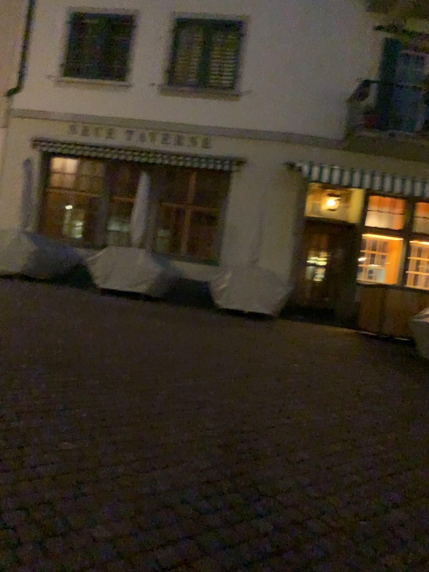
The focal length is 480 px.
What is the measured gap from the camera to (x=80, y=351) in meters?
4.56

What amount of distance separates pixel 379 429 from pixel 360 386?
1.14 metres

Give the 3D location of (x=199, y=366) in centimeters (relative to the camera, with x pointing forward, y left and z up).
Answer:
(477, 15, -87)

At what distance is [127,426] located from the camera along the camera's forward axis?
10.0 ft

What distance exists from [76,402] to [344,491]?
1851 millimetres

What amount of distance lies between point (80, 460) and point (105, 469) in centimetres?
15

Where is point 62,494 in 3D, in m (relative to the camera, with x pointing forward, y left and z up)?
(2.21, 0.70, -1.00)

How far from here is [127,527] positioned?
205cm

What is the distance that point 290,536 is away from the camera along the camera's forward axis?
85.2 inches

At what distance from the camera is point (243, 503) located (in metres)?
2.38

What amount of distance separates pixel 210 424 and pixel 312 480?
2.78ft

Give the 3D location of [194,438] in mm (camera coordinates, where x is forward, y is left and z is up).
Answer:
(3051, 124, -1014)

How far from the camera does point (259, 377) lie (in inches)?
184

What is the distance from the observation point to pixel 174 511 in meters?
2.21

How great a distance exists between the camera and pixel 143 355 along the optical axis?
483 cm

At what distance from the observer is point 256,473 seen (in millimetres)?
2705
